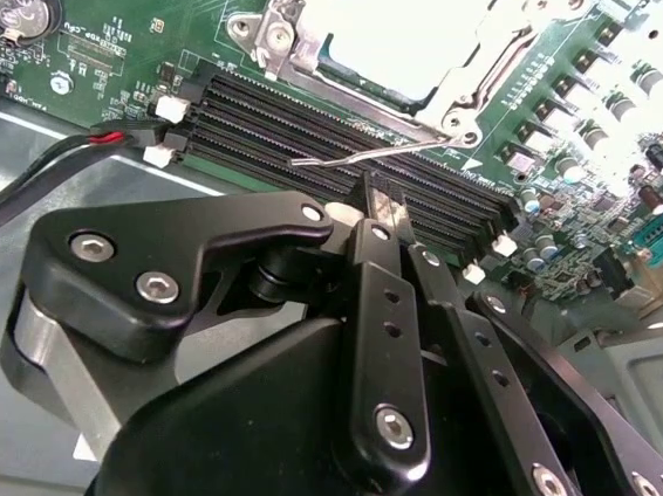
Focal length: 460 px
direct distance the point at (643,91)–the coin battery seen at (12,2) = 0.216 metres.
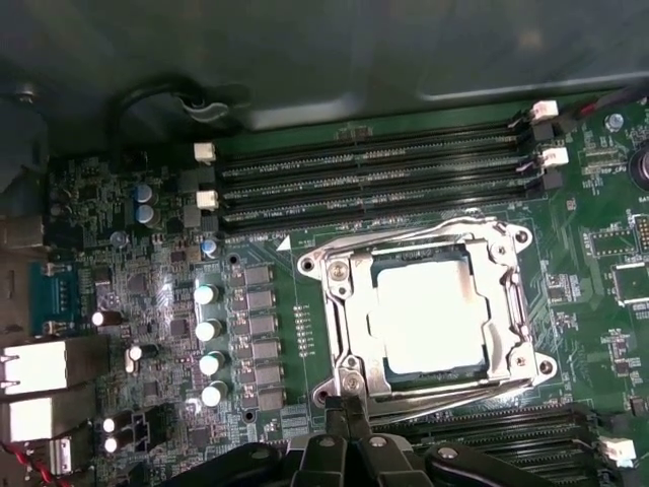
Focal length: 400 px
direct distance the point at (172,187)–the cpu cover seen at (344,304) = 0.093 metres.
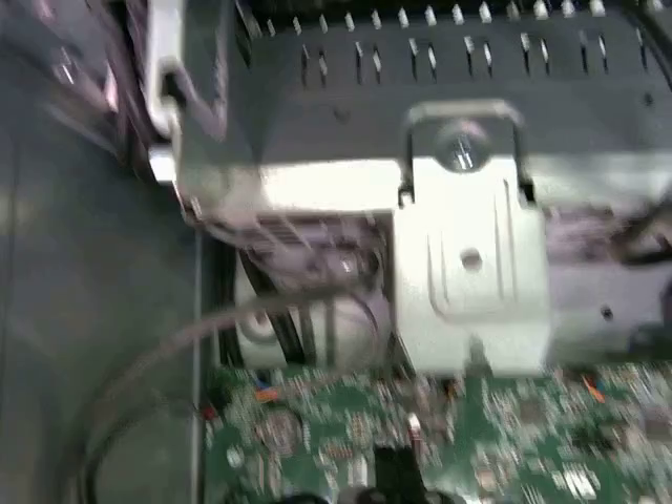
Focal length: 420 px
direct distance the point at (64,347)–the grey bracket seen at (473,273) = 0.122 metres.
